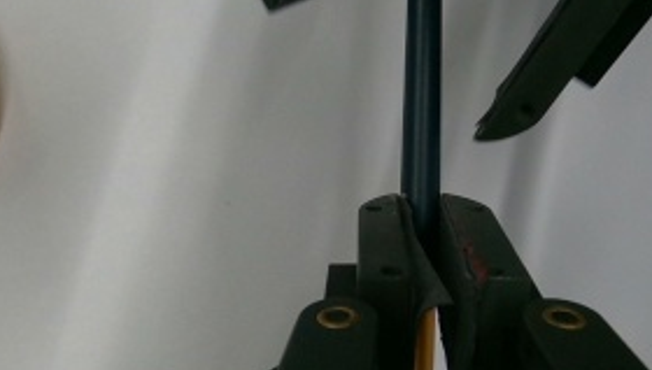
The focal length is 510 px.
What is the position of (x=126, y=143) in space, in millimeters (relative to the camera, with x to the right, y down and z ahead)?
(-69, -14, 184)

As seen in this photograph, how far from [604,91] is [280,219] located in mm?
119

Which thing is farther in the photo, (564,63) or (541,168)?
(541,168)

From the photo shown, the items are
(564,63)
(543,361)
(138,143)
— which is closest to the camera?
(543,361)

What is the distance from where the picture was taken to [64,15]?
196 mm

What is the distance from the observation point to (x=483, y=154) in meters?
0.168

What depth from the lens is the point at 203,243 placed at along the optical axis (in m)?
0.175

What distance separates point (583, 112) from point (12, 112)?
0.201 m

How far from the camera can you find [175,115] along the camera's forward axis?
0.184m

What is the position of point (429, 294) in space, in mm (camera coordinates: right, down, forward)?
(17, 17, 79)

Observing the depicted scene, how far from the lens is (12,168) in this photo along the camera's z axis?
0.620 feet

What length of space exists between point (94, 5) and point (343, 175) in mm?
111

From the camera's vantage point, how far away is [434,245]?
95 mm

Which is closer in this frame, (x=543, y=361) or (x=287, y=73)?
(x=543, y=361)

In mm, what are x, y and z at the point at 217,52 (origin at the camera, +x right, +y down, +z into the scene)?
(-38, -47, 185)

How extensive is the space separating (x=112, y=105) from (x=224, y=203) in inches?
2.14

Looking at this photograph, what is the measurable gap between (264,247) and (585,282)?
0.351 ft

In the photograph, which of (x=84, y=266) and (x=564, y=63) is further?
(x=84, y=266)

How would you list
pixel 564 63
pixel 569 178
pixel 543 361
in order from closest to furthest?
pixel 543 361
pixel 564 63
pixel 569 178

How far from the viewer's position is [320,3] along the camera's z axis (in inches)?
7.21

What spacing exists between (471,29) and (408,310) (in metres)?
0.130

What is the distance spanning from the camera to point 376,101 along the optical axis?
175 millimetres

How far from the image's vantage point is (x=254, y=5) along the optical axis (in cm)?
18.7
